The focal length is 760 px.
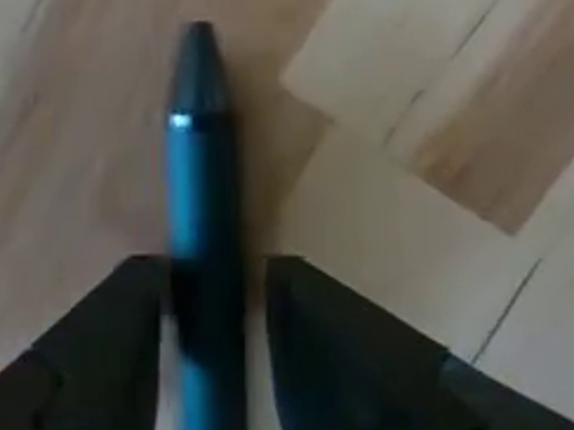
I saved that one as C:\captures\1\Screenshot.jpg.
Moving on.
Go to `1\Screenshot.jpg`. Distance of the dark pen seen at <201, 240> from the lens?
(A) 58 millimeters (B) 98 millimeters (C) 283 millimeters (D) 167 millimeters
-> (B)
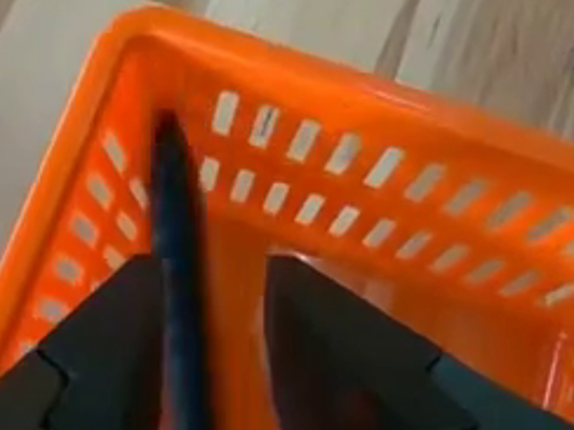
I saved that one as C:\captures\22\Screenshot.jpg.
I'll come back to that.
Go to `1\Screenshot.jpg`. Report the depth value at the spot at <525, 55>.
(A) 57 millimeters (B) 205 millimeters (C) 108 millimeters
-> (C)
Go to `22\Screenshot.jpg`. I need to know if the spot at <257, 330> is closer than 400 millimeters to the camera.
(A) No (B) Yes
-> (B)
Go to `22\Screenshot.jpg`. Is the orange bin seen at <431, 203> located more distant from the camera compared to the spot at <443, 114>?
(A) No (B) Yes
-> (B)
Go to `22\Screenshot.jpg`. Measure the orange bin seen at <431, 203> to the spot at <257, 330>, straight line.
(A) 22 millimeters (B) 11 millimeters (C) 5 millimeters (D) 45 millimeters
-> (D)
